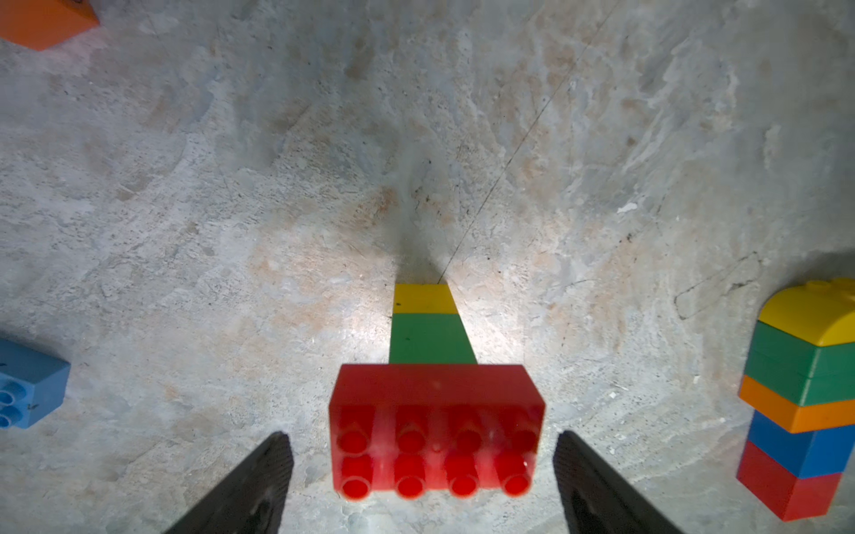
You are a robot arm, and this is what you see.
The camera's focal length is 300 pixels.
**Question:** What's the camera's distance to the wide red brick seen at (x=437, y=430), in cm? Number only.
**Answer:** 8.7

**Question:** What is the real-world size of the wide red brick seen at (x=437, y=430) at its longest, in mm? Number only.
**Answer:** 61

